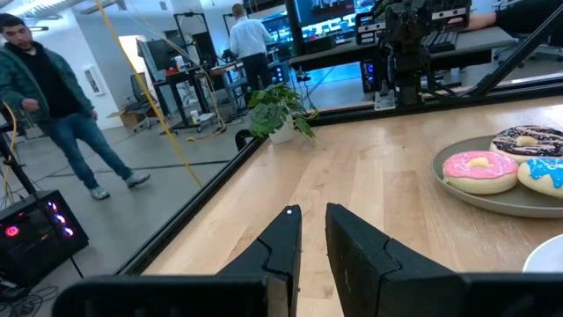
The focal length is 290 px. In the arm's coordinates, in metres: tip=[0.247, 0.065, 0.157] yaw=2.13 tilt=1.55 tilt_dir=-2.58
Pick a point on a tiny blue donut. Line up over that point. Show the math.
Tiny blue donut: pixel (540, 171)
Spot straight below the gripper: below the image
Error right in the image ~ 0.250 m
Error up in the image ~ 0.188 m
Image right, in the arm's axes = (cos(yaw), sin(yaw)) = (cos(2.13), sin(2.13)) = (-0.531, 0.848)
Image up, in the arm's axes = (-sin(yaw), cos(yaw)) = (-0.848, -0.531)
Move = error right * image right + error up * image up = 0.250 * (-0.531, 0.848) + 0.188 * (-0.848, -0.531) = (-0.292, 0.112) m
New position = tip + move = (0.247, 0.065) + (-0.292, 0.112) = (-0.045, 0.177) m
Distance to move = sqrt((-0.292)**2 + 0.112**2) = 0.313 m
Lined up already (within 0.02 m)? 0.313 >= 0.02, so no
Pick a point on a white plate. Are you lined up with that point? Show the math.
White plate: pixel (544, 261)
Spot straight below the gripper: below the image
Error right in the image ~ 0.179 m
Error up in the image ~ 0.094 m
Image right, in the arm's axes = (cos(yaw), sin(yaw)) = (cos(2.13), sin(2.13)) = (-0.531, 0.848)
Image up, in the arm's axes = (-sin(yaw), cos(yaw)) = (-0.848, -0.531)
Move = error right * image right + error up * image up = 0.179 * (-0.531, 0.848) + 0.094 * (-0.848, -0.531) = (-0.175, 0.102) m
New position = tip + move = (0.247, 0.065) + (-0.175, 0.102) = (0.072, 0.167) m
Distance to move = sqrt((-0.175)**2 + 0.102**2) = 0.203 m
Lined up (within 0.02 m)? 0.203 >= 0.02, so no
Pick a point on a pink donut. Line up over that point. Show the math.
Pink donut: pixel (479, 171)
Spot straight below the gripper: below the image
Error right in the image ~ 0.212 m
Error up in the image ~ 0.231 m
Image right, in the arm's axes = (cos(yaw), sin(yaw)) = (cos(2.13), sin(2.13)) = (-0.531, 0.848)
Image up, in the arm's axes = (-sin(yaw), cos(yaw)) = (-0.848, -0.531)
Move = error right * image right + error up * image up = 0.212 * (-0.531, 0.848) + 0.231 * (-0.848, -0.531) = (-0.308, 0.057) m
New position = tip + move = (0.247, 0.065) + (-0.308, 0.057) = (-0.061, 0.122) m
Distance to move = sqrt((-0.308)**2 + 0.057**2) = 0.313 m
Lined up already (within 0.02 m)? 0.313 >= 0.02, so no
